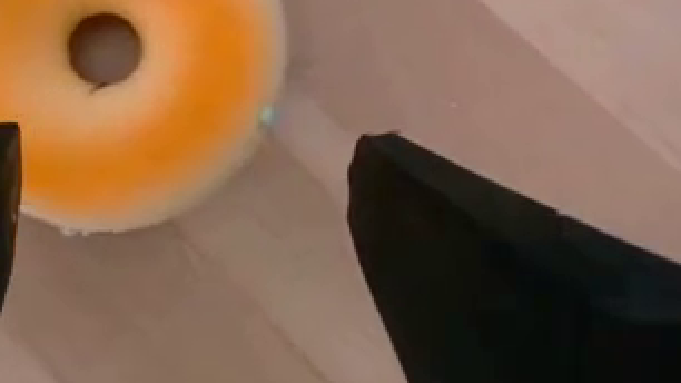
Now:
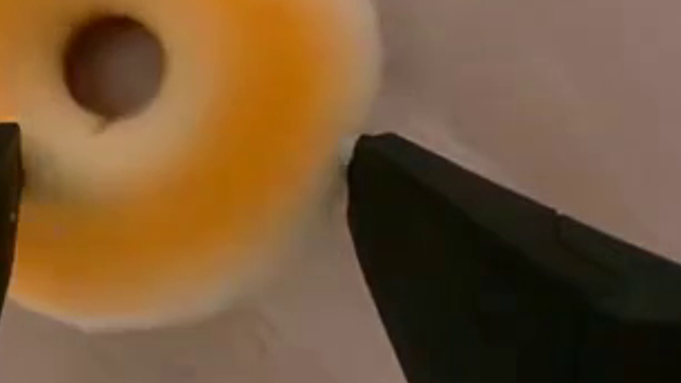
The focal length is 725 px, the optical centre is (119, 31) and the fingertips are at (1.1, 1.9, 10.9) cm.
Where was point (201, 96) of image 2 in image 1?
[166, 76]
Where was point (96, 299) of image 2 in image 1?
[79, 210]
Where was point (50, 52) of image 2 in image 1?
[60, 37]
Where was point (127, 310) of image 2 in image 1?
[101, 219]
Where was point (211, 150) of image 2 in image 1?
[170, 112]
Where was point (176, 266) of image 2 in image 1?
[138, 189]
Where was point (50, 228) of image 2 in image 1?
[50, 159]
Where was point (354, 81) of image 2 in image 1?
[273, 69]
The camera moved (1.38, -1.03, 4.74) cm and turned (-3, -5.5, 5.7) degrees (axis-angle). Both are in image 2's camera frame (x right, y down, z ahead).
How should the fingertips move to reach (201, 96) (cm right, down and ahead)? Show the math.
In image 1: (166, 76)
Lens distortion: small
With the camera's turn undone = (166, 76) rotated by (3, 5.5, -5.7) degrees = (239, 30)
Parallax in y = 30 − 96 = -66 px
Pixels from centre = 30 − 31 = -1 px
Depth = (focal length × move down − pixels from centre × move ahead) / parallax = (725 × (-1.03) − (-1) × 4.74) / (-66) = (-746.75 − (-4.74)) / (-66) = -742.01 / (-66) = 11.2 cm
Right of the camera = (x − centre x) × depth / focal length = (201 − 119) × 11.2 / 725 = 1.3 cm
Down from the camera = (y − centre y) × depth / focal length = (96 − 31) × 11.2 / 725 = 1.0 cm
From the fingertips = (right, down, depth) − fingertips = (1.3, 1.0, 11.2) − (1.1, 1.9, 10.9) = (0.2, -0.9, 0.3) cm
Would the fingertips close on that exact spot? maybe
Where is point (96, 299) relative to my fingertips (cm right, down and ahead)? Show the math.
In image 1: (79, 210)
Lens distortion: small
With the camera's turn undone = (79, 210) rotated by (3, 5.5, -5.7) degrees = (165, 170)
Parallax in y = 170 − 299 = -129 px
Pixels from centre = 170 − 31 = 139 px
Depth = (focal length × move down − pixels from centre × move ahead) / parallax = (725 × (-1.03) − 139 × 4.74) / (-129) = (-746.75 − 658.86) / (-129) = -1405.61 / (-129) = 10.9 cm
Right of the camera = (x − centre x) × depth / focal length = (96 − 119) × 10.9 / 725 = -0.3 cm
Down from the camera = (y − centre y) × depth / focal length = (299 − 31) × 10.9 / 725 = 4.0 cm
From the fingertips = (right, down, depth) − fingertips = (-0.3, 4.0, 10.9) − (1.1, 1.9, 10.9) = (-1.4, 2.1, 0.0) cm
Would the fingertips close on that exact spot? no
